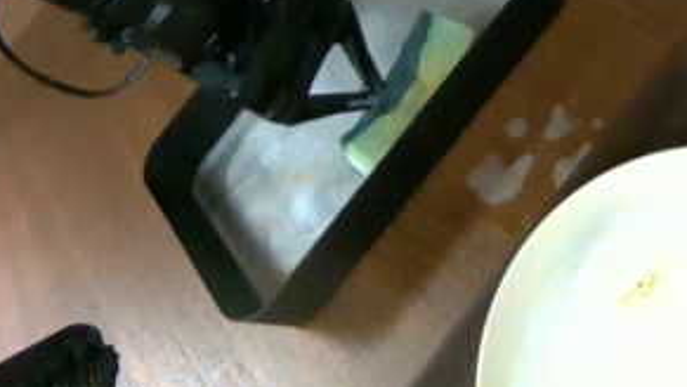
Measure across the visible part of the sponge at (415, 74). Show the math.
Real size ~ 10.6 cm
Edges: (355, 165), (450, 22)
Size in pixels = sqrt((450 - 355)**2 + (165 - 22)**2) = 172 px
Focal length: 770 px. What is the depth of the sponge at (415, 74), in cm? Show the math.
Depth = focal length * real size / size in pixels = 770 * 10.6 / 172 = 47.5 cm
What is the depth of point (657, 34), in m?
0.400
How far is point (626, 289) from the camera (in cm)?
33.7
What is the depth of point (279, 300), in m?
0.400
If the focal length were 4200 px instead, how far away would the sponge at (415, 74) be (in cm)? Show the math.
Depth = focal length * real size / size in pixels = 4200 * 10.6 / 172 = 258.8 cm
